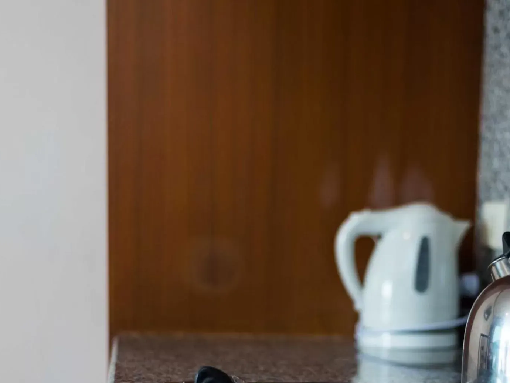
the white electric kettle located at (x=403, y=268) observed depth (m):
1.87
pixel (x=482, y=88) distance from viewpoint (m):
2.08
camera depth of pixel (x=77, y=27) (m):
2.02
pixel (x=68, y=237) depth (from camera) (m):
2.03
depth to pixel (x=37, y=17) (m):
2.00
range pixel (x=482, y=88) to the white electric kettle located at (x=403, y=268) (m):
0.38
